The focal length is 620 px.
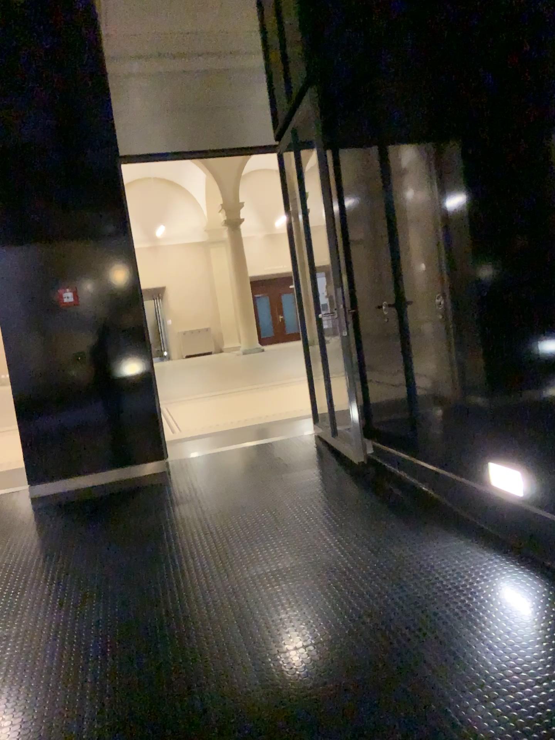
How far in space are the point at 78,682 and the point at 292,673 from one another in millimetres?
806

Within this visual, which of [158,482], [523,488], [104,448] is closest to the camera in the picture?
[523,488]

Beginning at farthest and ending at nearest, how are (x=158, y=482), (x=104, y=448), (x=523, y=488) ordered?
(x=104, y=448), (x=158, y=482), (x=523, y=488)

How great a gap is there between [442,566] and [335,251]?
7.00 feet

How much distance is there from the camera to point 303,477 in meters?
4.34

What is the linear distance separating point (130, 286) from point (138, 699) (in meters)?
3.25

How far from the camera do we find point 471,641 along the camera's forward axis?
7.36 ft

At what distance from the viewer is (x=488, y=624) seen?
2.34m

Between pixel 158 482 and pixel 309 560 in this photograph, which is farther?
pixel 158 482

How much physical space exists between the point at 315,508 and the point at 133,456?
1.76 meters

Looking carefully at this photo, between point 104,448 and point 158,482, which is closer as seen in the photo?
point 158,482

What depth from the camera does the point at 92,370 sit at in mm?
4805

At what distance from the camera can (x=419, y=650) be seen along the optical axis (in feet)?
7.31

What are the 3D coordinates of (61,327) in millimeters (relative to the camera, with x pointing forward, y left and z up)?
(4637, 1624, 266)

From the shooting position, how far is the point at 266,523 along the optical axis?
3557 millimetres

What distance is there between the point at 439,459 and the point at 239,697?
1.97 m

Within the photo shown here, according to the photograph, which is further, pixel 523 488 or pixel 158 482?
pixel 158 482

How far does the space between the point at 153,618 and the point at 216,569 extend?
0.46 meters

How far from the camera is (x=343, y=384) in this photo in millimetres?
4594

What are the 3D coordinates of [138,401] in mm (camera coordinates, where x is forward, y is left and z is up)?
(4898, 1094, -318)

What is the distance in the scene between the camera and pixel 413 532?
128 inches

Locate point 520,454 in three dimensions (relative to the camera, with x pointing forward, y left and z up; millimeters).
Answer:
(2865, -1137, -428)

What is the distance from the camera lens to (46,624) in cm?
276
